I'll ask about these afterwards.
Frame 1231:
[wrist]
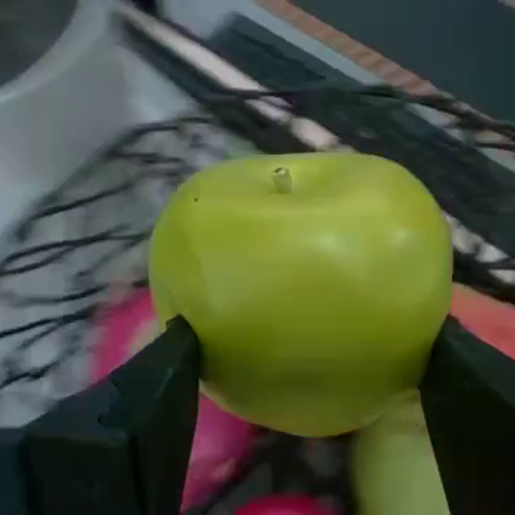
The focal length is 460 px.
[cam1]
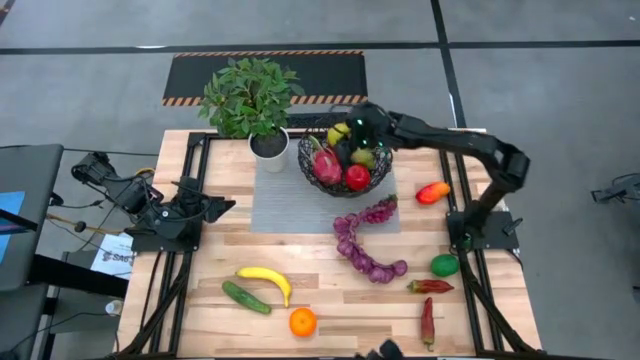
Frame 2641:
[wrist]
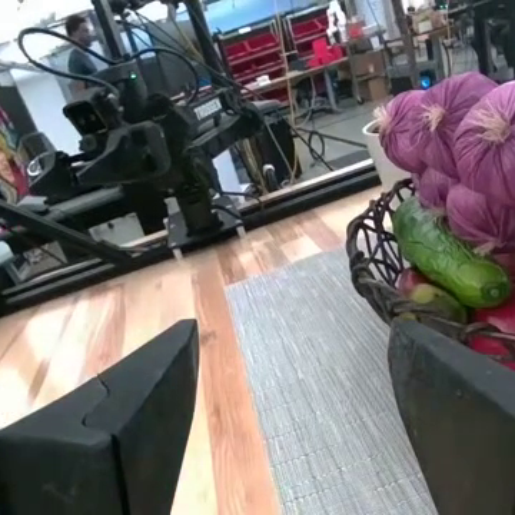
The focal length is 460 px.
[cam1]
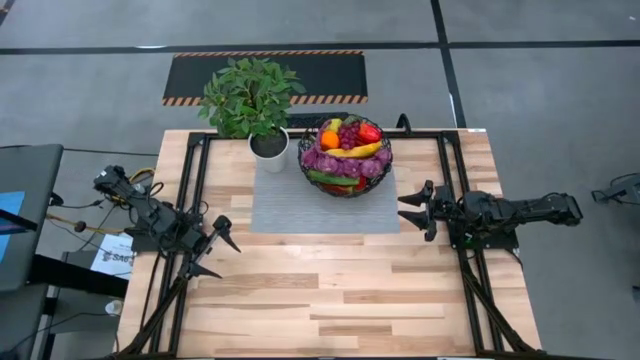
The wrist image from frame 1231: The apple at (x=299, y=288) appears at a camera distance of 3 inches.
